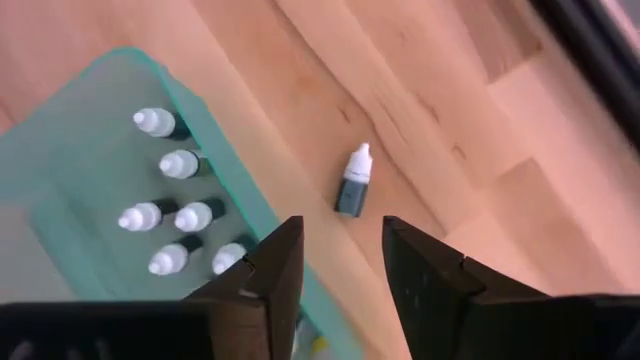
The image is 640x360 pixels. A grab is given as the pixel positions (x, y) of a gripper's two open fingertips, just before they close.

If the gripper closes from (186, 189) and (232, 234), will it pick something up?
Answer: Yes

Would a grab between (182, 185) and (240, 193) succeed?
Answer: No

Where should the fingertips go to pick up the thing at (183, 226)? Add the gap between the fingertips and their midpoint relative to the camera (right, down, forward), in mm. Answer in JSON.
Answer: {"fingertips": [[199, 185], [218, 238]], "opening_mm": 39, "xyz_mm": [-75, 23, 222]}

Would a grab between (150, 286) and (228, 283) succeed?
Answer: No

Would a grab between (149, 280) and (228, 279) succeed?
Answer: No

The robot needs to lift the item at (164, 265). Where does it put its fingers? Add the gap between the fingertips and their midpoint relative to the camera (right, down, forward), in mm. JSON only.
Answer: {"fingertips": [[175, 230], [196, 270]], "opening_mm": 31, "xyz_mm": [-92, 51, 225]}

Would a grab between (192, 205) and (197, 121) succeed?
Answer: No

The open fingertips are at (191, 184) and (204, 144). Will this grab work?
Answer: Yes

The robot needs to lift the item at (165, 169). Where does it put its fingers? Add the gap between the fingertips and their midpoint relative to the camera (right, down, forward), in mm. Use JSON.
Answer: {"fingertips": [[160, 178], [229, 149]], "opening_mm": 53, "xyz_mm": [-83, -10, 218]}

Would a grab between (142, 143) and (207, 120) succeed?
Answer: Yes

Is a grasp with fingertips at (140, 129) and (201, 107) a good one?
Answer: Yes

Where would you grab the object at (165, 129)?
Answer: [[137, 138], [187, 85]]

